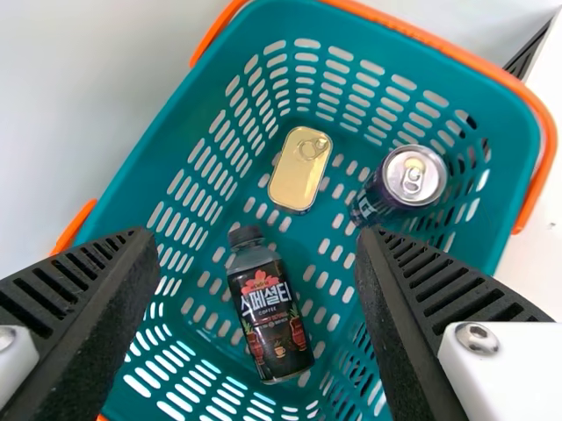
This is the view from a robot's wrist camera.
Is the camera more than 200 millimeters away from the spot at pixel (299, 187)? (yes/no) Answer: yes
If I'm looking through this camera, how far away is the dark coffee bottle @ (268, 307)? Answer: 350 millimeters.
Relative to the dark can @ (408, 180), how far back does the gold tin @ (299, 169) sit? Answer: Around 113 millimeters, I think.
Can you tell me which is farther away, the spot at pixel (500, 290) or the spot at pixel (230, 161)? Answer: The spot at pixel (230, 161) is the more distant one.
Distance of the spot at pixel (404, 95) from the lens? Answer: It's about 345 millimeters away.
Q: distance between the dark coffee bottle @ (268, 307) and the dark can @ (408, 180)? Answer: Best guess: 185 millimeters.
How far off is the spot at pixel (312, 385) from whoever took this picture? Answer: Around 389 millimeters.
